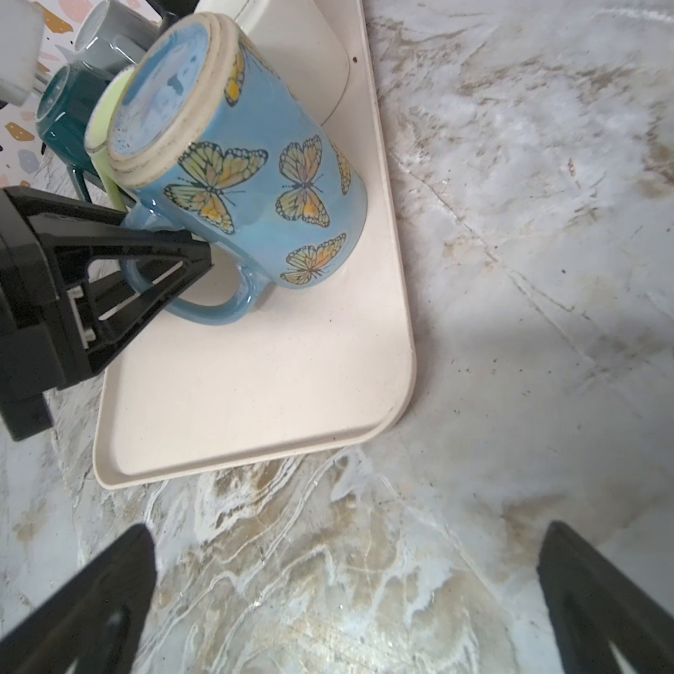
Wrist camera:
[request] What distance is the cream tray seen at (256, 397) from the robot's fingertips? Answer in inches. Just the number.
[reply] 6.4
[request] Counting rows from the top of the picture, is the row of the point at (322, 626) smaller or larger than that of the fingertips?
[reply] larger
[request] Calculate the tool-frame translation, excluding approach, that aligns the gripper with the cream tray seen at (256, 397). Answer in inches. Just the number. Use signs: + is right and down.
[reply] -2.3, 2.5
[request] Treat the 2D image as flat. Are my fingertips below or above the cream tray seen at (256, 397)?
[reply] below
